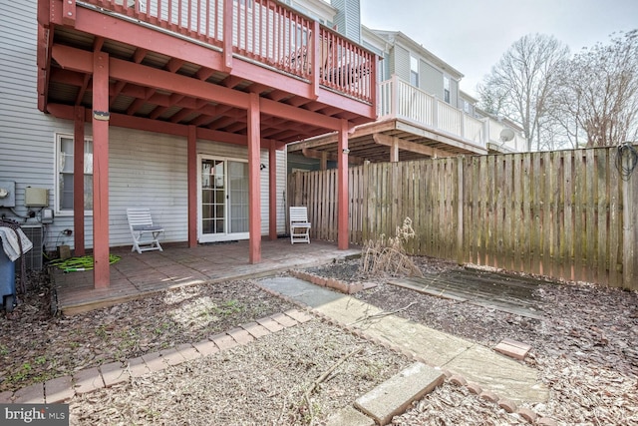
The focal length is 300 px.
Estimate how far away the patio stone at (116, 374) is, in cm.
178.6
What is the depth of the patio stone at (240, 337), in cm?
229.5
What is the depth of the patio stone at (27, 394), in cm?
159.3
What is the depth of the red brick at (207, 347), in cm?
211.1
